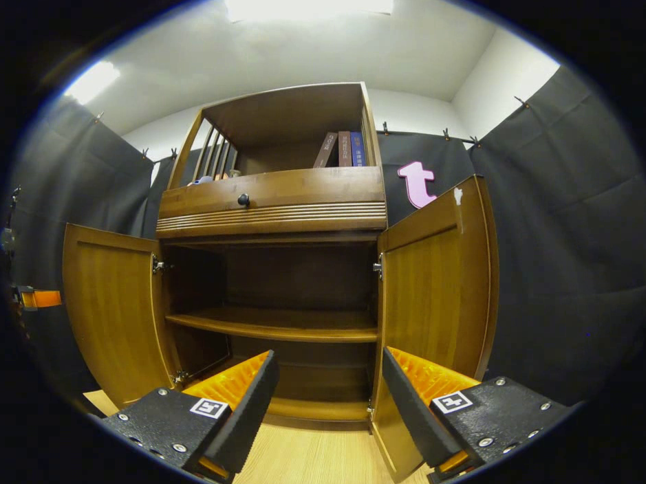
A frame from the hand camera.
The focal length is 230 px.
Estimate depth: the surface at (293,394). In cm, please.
about 57.5cm
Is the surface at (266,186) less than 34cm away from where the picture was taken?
no
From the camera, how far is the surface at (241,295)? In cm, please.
about 83.0cm
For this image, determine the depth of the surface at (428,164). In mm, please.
about 1065mm
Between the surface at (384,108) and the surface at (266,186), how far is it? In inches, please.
about 86.8in
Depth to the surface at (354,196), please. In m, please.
about 0.442m
